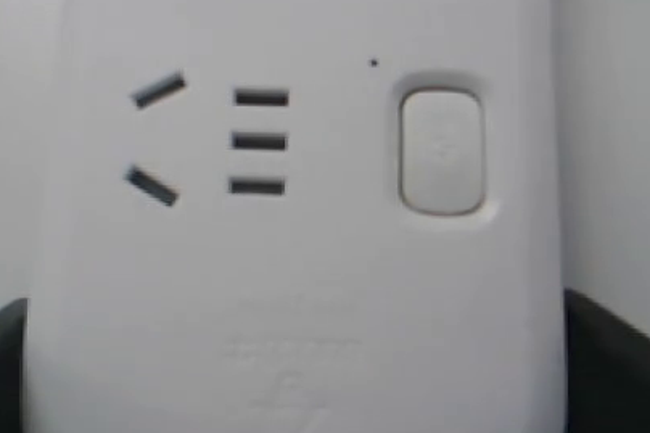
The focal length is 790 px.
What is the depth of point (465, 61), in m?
0.107
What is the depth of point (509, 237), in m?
0.099
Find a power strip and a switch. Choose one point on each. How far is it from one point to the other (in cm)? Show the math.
Power strip: at (290, 308), depth: about 9.6 cm
Switch: at (443, 153), depth: about 10.2 cm
Offset in the image plane: about 2.7 cm
Depth offset = 10.2 - 9.6 = 0.6 cm
Total distance = sqrt(offset in the image plane^2 + depth offset^2) = sqrt(2.7^2 + 0.6^2) = 2.8 cm
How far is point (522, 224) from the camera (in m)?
0.100
